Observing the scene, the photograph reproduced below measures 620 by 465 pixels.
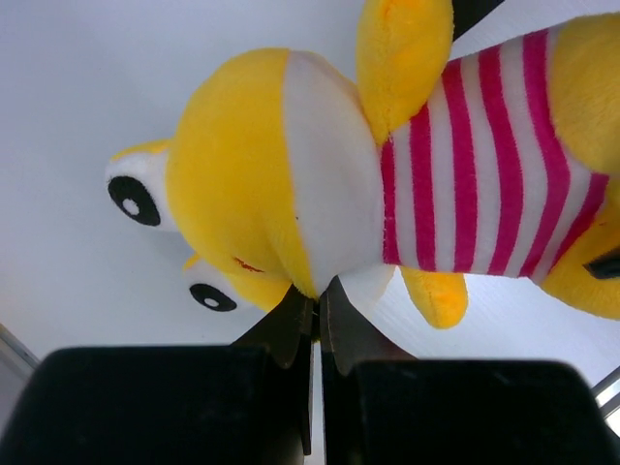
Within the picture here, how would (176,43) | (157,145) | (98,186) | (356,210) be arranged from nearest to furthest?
(356,210) < (157,145) < (176,43) < (98,186)

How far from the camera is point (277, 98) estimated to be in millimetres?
104

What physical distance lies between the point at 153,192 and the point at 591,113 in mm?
136

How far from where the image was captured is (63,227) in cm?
33.9

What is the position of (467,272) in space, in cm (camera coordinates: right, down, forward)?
(5.3, 1.4, 13.2)

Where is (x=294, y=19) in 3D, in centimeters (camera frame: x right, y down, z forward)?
(-1.6, -16.9, 29.7)

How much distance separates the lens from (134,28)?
0.311m

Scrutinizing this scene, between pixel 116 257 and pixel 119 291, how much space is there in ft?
0.102

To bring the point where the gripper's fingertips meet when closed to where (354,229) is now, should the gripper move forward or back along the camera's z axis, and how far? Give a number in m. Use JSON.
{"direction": "back", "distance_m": 0.030}

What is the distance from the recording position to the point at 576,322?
0.302 metres

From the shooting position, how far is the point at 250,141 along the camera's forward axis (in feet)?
0.349

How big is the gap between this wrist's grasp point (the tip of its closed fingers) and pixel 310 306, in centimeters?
4.2

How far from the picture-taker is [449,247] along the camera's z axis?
0.405 ft

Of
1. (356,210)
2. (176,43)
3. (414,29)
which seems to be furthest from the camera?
(176,43)

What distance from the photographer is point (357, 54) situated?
0.103m

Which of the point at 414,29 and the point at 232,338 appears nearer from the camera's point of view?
the point at 414,29

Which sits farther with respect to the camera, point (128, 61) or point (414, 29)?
point (128, 61)

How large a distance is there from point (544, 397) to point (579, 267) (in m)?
0.104

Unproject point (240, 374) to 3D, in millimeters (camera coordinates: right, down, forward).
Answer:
(-7, 13, 34)

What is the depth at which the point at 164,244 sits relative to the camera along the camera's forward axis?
0.331 m

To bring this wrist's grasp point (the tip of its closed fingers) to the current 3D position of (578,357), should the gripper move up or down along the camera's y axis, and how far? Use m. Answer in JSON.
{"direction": "down", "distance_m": 0.083}

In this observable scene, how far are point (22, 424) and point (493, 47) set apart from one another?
0.430 ft

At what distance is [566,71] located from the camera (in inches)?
3.73

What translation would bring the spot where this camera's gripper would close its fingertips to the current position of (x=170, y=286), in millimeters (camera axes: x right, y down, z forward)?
(-130, 28, 186)

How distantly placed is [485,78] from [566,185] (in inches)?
1.47

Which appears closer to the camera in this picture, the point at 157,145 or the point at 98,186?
the point at 157,145

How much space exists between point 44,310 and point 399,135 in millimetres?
380
